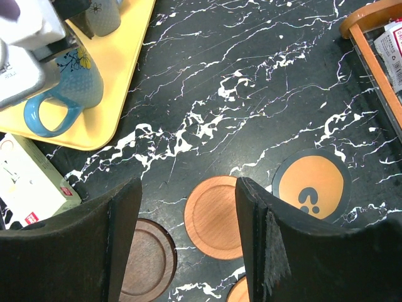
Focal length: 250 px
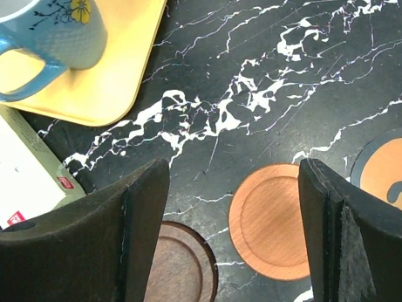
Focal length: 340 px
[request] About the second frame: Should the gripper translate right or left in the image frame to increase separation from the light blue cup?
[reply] Right.
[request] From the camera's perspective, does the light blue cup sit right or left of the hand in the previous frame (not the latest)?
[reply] Left.
